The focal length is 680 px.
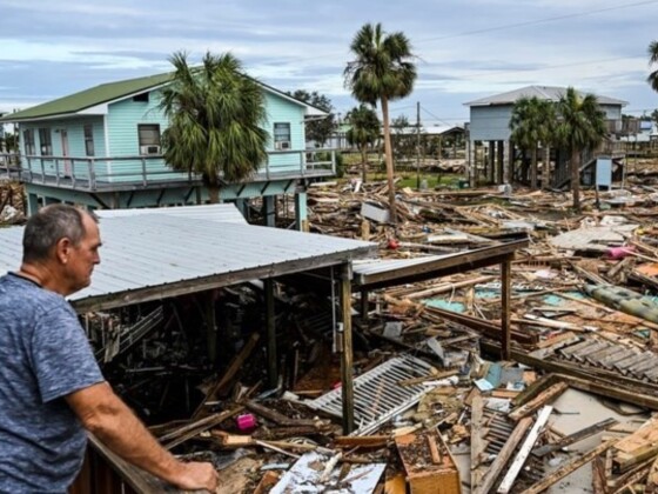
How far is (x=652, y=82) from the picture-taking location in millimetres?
37623

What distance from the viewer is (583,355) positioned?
11890 millimetres

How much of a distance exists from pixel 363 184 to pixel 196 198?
19.8 metres

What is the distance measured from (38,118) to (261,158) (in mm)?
10805

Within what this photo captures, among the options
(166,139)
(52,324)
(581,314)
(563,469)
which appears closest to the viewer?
(52,324)

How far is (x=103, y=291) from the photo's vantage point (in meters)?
6.46

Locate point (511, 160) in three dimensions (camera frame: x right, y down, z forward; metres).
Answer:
(12.22, -5.78, 45.16)

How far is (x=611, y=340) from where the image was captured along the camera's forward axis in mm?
13242

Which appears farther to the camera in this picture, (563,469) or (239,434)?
(239,434)

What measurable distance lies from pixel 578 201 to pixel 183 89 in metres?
20.4

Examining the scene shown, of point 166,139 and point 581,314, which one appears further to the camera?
point 166,139

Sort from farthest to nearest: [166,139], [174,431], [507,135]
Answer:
[507,135], [166,139], [174,431]

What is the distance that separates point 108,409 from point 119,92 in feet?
82.2

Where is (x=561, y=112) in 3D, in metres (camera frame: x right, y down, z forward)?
(11.21, -6.50, 32.48)

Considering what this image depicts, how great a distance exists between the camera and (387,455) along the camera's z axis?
28.3 feet

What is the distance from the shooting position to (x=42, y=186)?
26.4m

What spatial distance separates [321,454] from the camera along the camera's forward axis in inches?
343

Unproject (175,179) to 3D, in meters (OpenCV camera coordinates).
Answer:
(-5.20, -2.30, 23.67)

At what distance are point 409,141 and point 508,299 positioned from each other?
2440 inches

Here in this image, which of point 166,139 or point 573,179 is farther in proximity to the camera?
point 573,179

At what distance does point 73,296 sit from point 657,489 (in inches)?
254

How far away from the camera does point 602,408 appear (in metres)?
9.78

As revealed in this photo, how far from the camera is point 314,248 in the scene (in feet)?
28.6
